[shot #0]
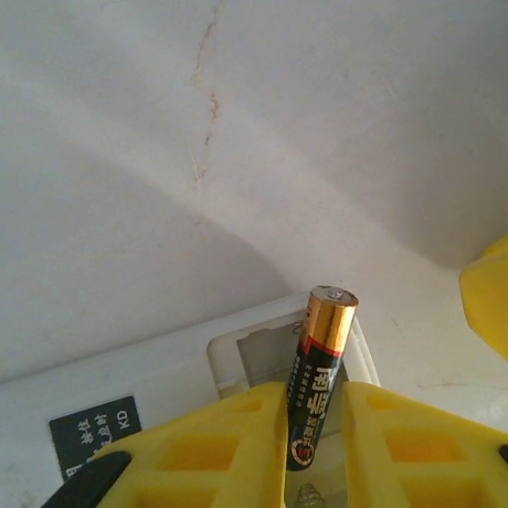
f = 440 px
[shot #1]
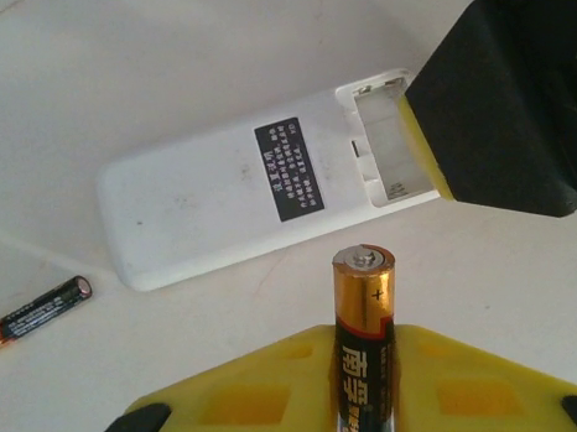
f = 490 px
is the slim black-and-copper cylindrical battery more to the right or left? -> Left.
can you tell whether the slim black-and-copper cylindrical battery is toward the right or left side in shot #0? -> Right.
